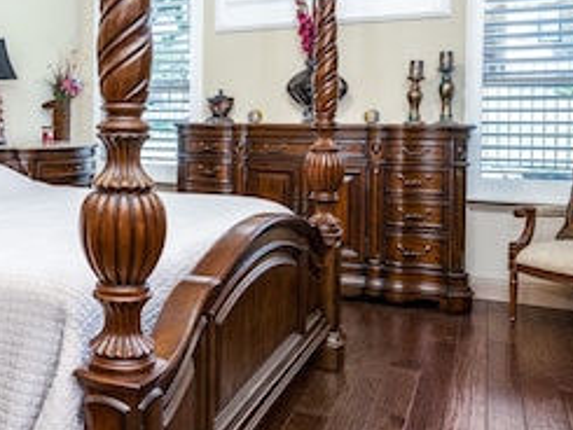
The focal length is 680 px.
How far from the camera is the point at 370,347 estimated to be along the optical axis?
3641 millimetres

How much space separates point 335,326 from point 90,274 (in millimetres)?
1875

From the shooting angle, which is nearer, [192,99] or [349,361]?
[349,361]

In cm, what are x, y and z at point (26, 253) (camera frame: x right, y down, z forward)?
(-68, 11, 171)

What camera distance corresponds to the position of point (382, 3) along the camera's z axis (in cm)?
461

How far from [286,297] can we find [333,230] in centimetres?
56

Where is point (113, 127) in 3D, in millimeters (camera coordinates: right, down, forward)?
(-355, -178, 1348)

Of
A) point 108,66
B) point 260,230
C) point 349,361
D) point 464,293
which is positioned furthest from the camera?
point 464,293

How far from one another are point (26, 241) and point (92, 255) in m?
0.61

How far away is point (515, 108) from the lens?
4.56m

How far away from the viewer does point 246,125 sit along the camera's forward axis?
446 centimetres

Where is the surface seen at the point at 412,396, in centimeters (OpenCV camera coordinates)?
(46, 71, 307)

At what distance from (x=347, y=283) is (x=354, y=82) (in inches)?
52.2

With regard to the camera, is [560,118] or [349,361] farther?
[560,118]

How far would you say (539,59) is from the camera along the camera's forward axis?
14.7ft

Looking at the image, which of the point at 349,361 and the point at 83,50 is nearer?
the point at 349,361

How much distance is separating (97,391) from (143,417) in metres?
0.11

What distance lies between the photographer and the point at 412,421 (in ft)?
9.25

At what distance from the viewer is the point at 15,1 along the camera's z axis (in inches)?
170

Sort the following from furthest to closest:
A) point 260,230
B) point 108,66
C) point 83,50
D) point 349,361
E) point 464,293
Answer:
point 83,50, point 464,293, point 349,361, point 260,230, point 108,66

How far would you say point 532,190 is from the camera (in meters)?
4.59

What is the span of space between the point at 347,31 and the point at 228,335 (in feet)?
10.1

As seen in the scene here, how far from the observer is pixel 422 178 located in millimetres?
4310
